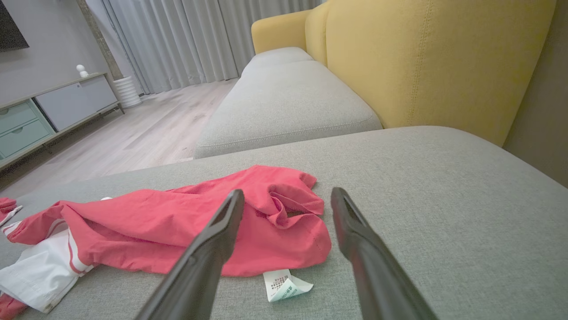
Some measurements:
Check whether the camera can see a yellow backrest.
yes
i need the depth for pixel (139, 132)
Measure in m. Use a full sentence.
The distance from the camera to pixel (139, 132) comes out to 1.937 m.
